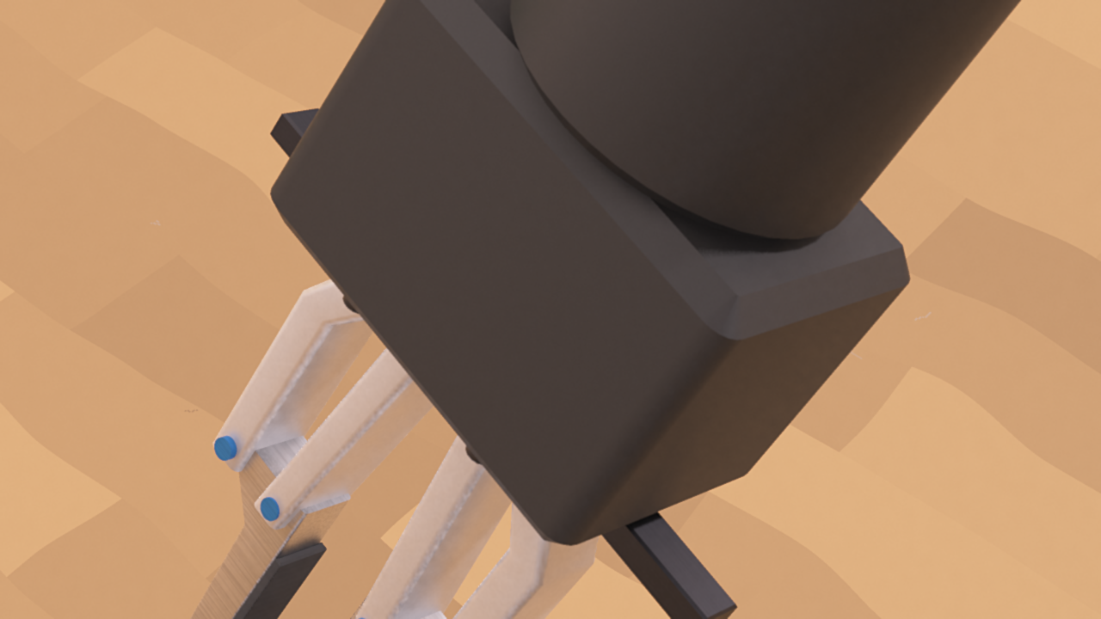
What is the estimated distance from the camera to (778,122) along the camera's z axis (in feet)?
1.089

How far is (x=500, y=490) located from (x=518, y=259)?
64 millimetres

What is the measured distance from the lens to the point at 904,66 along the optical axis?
0.329 meters

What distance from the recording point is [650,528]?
1.266ft

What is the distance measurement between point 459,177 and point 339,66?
2.000 feet

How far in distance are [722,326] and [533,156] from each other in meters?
0.040

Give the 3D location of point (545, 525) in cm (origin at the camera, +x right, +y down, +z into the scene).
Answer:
(-0.1, 3.4, 36.3)

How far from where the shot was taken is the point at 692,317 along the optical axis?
0.338m

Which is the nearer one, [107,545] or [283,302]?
[107,545]

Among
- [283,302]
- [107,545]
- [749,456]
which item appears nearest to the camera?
[749,456]

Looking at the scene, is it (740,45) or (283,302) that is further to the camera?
(283,302)

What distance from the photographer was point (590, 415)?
1.159 feet

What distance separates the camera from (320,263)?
0.386 metres

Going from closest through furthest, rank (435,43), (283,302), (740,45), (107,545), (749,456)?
(740,45), (435,43), (749,456), (107,545), (283,302)

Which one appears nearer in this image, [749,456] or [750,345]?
[750,345]

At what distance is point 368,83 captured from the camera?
370 mm

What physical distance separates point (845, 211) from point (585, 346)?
4.5 cm

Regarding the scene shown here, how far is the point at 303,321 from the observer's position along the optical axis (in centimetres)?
41.7

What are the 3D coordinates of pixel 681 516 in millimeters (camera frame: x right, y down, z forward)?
(46, 72, 811)

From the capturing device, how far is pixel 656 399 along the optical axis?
34.5 cm

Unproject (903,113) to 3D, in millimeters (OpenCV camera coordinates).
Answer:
(51, -29, 339)

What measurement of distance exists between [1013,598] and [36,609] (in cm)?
32.8

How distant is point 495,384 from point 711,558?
17.54 inches
